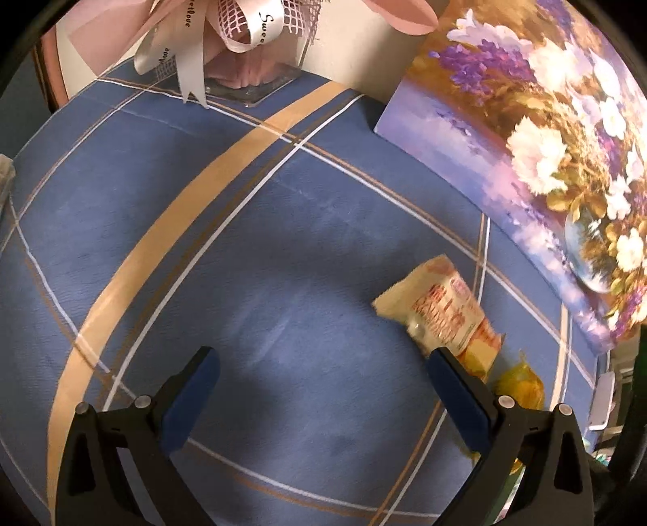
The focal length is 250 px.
The distance from the camera to pixel column 285, row 418 is 0.123 metres.
The camera's distance to pixel column 440, row 252 is greater than its distance to pixel column 144, row 325 by 0.070 metres.
Pixel column 288, row 464 has a depth from the camera of 0.114 metres.
From where the picture was taken, pixel column 410, row 385 is about 0.147 metres away.
Relative to the camera, pixel column 379, row 471 sits at a depth of 0.122 metres.
The z-distance from the camera to pixel column 356, row 300 is 0.157 metres.
